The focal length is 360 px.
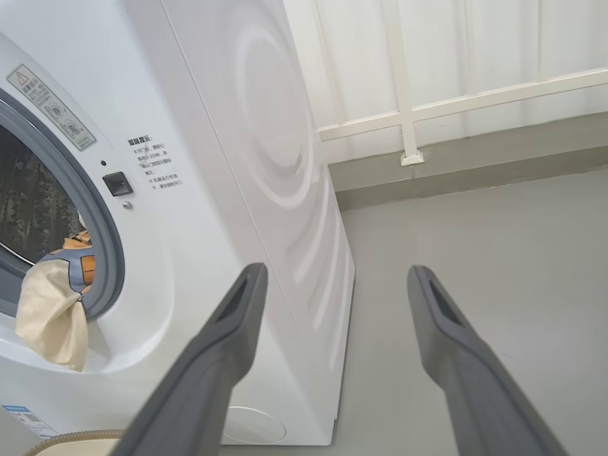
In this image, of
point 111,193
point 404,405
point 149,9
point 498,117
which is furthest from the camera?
point 498,117

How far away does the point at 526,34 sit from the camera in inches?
35.24

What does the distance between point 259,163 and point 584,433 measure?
519 millimetres

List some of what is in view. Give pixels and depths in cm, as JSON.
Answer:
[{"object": "floor", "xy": [588, 282], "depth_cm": 60.6}]

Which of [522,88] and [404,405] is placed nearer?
[404,405]

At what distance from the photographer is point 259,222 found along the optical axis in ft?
1.276

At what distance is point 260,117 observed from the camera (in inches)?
16.74

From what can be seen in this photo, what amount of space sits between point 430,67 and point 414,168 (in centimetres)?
29.3

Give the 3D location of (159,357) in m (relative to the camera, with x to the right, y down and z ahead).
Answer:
(-0.175, 0.158, 0.450)

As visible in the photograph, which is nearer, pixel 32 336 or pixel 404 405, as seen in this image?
pixel 32 336

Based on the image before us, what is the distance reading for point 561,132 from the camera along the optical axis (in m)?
0.988

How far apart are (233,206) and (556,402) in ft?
1.627

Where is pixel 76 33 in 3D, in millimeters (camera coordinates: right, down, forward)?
(-164, -141, 258)

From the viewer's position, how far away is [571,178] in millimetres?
916

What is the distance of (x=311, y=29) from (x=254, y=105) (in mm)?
709

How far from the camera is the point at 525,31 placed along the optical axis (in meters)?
0.892

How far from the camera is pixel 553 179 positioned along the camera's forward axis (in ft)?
3.067

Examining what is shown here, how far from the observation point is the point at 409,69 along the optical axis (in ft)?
3.257
